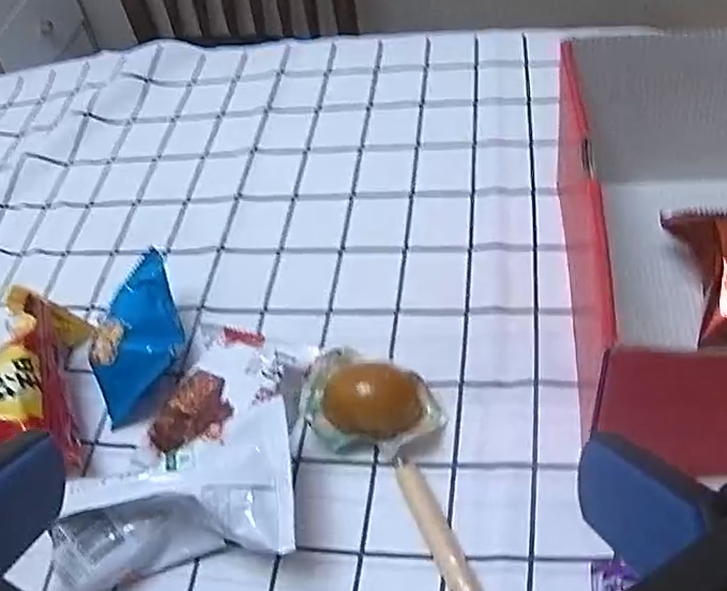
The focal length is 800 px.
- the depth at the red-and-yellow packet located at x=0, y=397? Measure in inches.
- The red-and-yellow packet located at x=0, y=397 has a depth from the camera of 14.3 inches.
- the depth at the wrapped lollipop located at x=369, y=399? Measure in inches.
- The wrapped lollipop located at x=369, y=399 has a depth from the camera of 14.7 inches.
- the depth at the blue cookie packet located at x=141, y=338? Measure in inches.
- The blue cookie packet located at x=141, y=338 has a depth from the camera of 15.8 inches.
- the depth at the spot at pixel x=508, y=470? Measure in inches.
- The spot at pixel x=508, y=470 has a depth from the camera of 14.5 inches.
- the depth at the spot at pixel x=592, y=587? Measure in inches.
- The spot at pixel x=592, y=587 has a depth from the camera of 12.7 inches.
